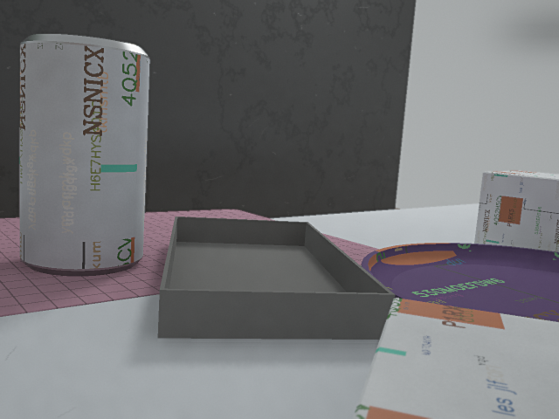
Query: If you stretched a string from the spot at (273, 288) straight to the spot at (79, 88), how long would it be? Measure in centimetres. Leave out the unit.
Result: 14
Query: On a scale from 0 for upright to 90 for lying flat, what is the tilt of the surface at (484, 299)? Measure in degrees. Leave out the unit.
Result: 90
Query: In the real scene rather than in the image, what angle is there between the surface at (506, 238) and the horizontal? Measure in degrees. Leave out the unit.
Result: 90
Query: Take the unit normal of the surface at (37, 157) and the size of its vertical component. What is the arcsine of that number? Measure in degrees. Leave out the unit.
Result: 0
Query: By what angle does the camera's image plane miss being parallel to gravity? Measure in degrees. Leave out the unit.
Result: 8
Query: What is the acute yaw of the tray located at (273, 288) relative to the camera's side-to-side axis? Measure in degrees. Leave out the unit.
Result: 81
